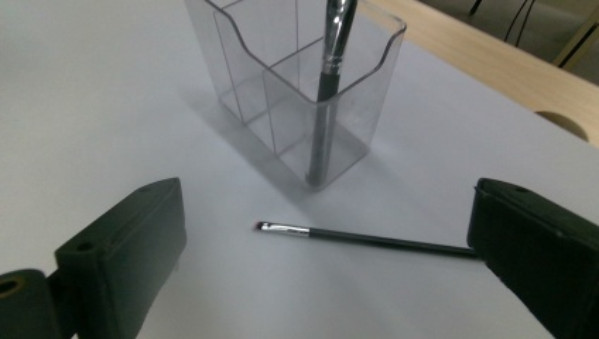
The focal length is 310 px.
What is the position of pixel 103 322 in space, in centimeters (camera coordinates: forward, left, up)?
(5.8, 3.7, -2.9)

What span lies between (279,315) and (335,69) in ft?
0.464

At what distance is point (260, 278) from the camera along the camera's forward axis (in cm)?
18.1

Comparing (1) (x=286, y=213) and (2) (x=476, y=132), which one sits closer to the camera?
(1) (x=286, y=213)

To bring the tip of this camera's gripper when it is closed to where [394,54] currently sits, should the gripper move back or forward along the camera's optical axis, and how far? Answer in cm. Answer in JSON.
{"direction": "forward", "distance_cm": 4.1}

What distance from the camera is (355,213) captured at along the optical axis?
0.202 meters

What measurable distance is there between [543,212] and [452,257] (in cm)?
13.1

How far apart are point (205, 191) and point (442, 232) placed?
0.523ft

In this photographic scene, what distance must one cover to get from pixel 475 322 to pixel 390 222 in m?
0.069

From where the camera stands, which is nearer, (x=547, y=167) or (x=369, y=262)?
(x=369, y=262)

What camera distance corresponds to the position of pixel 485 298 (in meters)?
0.171

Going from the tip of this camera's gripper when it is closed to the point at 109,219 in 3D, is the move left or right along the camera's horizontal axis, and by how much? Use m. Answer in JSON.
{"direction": "left", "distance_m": 0.050}

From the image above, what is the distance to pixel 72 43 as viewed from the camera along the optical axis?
1.022 feet

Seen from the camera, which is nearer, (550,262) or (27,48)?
(550,262)

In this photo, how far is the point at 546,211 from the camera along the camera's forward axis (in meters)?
0.068

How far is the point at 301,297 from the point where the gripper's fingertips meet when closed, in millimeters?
92

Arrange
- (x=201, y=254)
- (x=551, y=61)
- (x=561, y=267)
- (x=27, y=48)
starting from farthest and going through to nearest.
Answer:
(x=551, y=61), (x=27, y=48), (x=201, y=254), (x=561, y=267)

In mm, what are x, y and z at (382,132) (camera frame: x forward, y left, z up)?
(239, -65, 28)

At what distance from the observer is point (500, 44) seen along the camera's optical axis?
1.075ft

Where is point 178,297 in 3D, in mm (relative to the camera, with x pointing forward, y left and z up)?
(177, 70, -75)

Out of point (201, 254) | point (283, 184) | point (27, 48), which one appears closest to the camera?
point (201, 254)

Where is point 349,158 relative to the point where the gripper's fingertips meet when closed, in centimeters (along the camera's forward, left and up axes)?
(9.6, -2.5, 1.3)

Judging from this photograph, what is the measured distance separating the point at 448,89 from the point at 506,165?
8.1 centimetres

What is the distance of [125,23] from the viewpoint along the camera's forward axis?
329 millimetres

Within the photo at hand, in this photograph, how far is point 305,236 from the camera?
19.4 centimetres

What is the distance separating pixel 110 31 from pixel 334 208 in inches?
11.93

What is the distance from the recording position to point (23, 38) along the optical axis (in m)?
0.317
